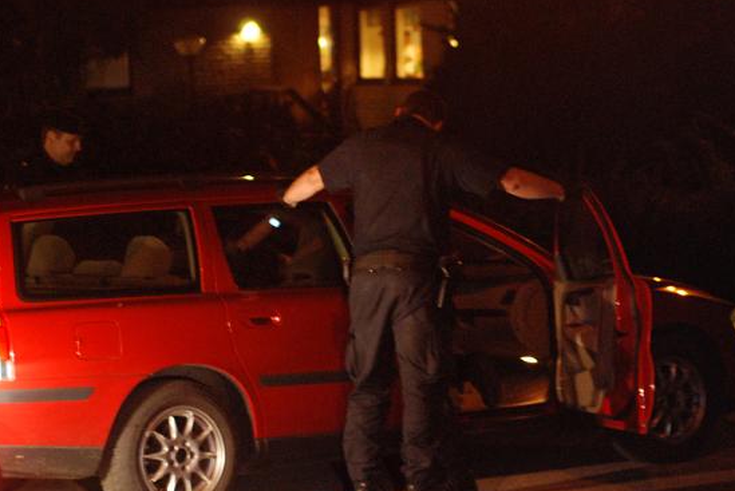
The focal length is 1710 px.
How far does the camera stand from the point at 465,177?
7872 mm

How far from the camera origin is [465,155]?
25.8 ft

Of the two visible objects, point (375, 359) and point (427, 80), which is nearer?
point (375, 359)

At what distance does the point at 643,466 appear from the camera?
9.28 meters

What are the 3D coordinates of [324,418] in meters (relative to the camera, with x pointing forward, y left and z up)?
(8.34, 0.21, -0.84)

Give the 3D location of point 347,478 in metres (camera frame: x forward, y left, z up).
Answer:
(9.23, 0.11, -1.26)

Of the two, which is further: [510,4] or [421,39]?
[421,39]

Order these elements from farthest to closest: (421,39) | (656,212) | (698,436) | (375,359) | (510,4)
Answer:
(421,39), (510,4), (656,212), (698,436), (375,359)

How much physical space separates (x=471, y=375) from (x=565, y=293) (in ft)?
2.09

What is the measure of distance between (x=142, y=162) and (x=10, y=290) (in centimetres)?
784

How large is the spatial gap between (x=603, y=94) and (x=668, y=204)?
5443mm

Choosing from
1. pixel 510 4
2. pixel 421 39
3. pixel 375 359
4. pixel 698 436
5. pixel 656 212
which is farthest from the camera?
pixel 421 39

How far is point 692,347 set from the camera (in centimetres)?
944

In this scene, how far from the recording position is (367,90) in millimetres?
30396

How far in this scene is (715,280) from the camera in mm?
13764

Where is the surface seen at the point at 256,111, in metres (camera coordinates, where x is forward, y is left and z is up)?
(24.14, 1.57, 1.90)

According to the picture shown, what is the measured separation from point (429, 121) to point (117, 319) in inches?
68.5

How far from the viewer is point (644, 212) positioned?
46.7 ft

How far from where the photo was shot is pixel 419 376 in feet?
25.8

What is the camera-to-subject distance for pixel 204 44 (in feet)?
97.8

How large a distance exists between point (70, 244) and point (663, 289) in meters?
3.28

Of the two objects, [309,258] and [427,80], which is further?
[427,80]

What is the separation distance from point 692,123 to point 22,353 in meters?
12.7
